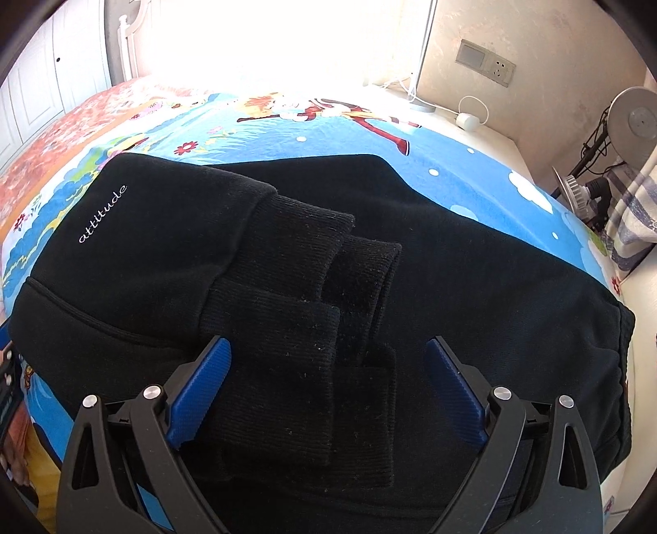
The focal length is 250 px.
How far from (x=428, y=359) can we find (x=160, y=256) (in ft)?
0.536

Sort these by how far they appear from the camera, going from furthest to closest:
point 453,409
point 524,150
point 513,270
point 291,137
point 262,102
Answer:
point 524,150
point 262,102
point 291,137
point 513,270
point 453,409

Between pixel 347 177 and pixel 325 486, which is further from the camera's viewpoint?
pixel 347 177

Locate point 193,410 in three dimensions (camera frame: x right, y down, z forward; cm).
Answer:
(-4.7, 4.8, 6.9)

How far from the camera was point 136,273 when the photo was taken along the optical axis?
127 mm

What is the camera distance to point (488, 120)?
568 mm

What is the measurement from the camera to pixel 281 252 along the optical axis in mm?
131

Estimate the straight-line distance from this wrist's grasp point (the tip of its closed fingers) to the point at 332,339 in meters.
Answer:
0.022

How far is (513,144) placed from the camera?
0.537 m

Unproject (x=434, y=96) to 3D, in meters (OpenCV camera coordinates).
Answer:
(0.320, -0.543, 0.592)

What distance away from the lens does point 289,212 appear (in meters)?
0.142

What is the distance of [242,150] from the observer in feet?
0.876

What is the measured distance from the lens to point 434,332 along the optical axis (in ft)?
0.455

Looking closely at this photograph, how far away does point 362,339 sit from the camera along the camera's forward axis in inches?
4.81

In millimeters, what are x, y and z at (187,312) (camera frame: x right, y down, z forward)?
(-71, 20, 110)

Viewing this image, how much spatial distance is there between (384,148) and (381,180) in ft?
0.430

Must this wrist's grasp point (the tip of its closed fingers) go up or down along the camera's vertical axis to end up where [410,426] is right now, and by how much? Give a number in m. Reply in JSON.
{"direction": "down", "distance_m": 0.044}

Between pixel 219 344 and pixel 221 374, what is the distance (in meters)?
0.013

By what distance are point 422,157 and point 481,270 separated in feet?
0.655

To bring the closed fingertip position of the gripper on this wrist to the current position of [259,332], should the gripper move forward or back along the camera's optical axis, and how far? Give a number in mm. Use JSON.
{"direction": "back", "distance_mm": 21}

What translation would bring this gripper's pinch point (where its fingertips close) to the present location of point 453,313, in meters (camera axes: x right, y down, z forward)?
(0.077, -0.010, 0.016)

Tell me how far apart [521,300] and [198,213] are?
0.239 m

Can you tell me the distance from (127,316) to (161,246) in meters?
0.052

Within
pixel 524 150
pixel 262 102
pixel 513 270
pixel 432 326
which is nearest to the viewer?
pixel 432 326

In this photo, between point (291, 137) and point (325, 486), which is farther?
point (291, 137)

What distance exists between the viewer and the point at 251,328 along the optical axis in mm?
108

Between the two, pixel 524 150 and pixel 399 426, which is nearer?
pixel 399 426
